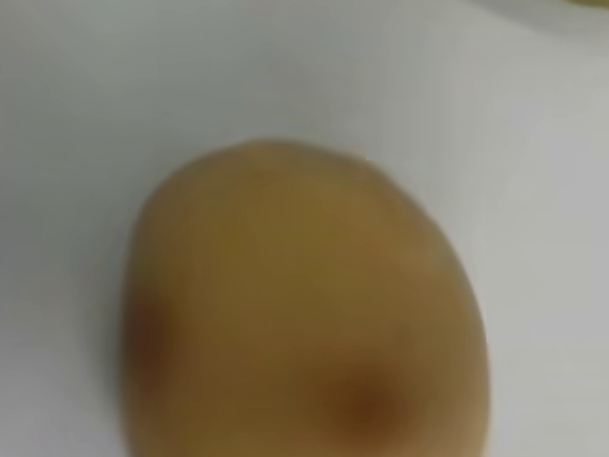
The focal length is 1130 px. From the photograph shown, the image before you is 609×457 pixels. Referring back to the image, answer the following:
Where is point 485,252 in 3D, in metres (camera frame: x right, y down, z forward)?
(0.036, 0.005, 0.229)

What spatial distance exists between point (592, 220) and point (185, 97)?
0.09 metres

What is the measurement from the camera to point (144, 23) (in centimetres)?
21.7

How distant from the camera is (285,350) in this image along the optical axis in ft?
0.53

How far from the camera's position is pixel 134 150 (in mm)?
216

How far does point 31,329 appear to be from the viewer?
21.1cm

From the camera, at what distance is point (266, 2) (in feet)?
0.73

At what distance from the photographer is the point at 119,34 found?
216 mm

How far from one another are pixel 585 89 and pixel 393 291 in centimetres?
8.6

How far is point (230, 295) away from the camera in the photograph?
0.16 meters

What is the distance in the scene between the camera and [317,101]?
22.3 centimetres

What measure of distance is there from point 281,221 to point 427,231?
52 millimetres

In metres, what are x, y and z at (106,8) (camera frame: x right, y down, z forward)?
(-0.038, -0.042, 0.215)

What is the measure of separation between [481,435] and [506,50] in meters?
0.08

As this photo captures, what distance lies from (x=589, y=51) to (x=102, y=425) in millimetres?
122

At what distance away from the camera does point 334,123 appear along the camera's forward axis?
0.733 feet

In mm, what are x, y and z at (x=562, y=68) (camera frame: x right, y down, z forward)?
(52, -32, 234)
